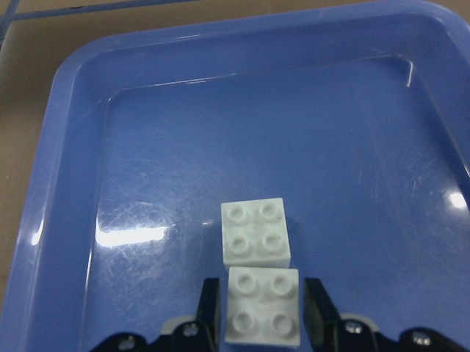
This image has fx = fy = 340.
For alignment with the tray at (332, 110), how should the TCP move sideways and vertically in the tool frame? Use a full sentence. Before approaching the tray at (332, 110), the arm must first move 2.0 inches to the right and 3.7 inches up.
What is the distance between the camera and the tray at (332, 110)? Tell me briefly. The tray at (332, 110) sits 8.9 inches from the camera.
